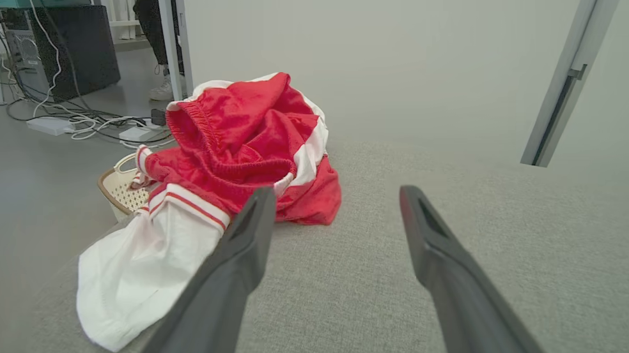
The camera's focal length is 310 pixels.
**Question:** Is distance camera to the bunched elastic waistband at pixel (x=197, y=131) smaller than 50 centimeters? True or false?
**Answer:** True.

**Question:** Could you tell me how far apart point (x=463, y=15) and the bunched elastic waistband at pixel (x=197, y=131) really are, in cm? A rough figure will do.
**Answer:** That's roughly 64 centimeters.

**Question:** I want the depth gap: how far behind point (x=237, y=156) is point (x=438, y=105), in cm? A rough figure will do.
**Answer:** Point (x=438, y=105) is farther by 45 centimeters.

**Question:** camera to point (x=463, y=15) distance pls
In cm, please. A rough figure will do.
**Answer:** It's roughly 66 centimeters from the lens.

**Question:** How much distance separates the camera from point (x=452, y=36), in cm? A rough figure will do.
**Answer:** I'd say 68 centimeters.

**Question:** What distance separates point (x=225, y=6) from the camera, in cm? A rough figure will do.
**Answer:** The depth is 82 centimeters.

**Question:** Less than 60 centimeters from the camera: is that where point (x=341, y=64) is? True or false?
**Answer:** False.

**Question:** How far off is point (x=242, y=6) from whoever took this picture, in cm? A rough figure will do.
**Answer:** Roughly 81 centimeters from the viewpoint.

